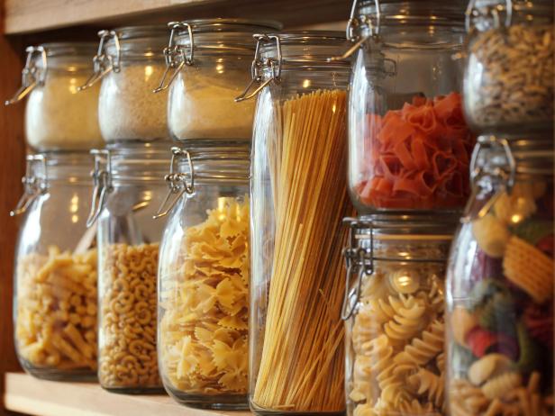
Looking through the camera, the metal clip at (356, 264) is about 4 feet away.
Of the point at (32, 210) and the clear glass jar at (206, 280), the one farther from the camera is the point at (32, 210).
The camera sees the spaghetti at (306, 257) at a depth of 4 feet.
The scene depth at the point at (322, 222) is 4 feet.
The point at (152, 161) and the point at (482, 313) differ in depth, and the closer of them is the point at (482, 313).
